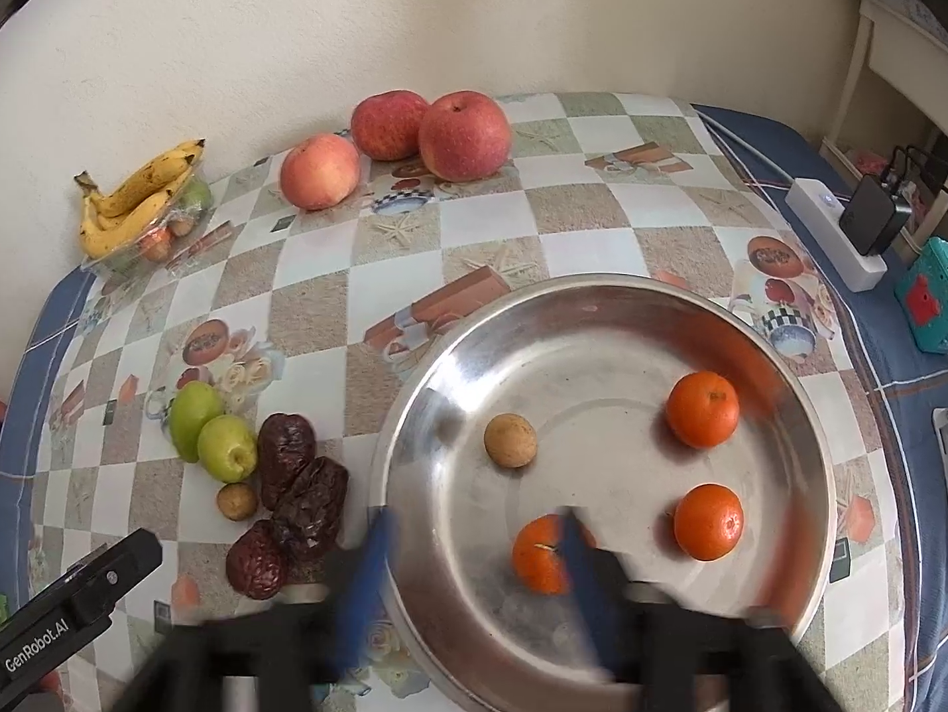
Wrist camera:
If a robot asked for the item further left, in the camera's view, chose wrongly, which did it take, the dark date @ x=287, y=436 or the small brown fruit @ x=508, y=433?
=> the small brown fruit
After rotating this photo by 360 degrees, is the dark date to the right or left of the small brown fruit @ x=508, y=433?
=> left
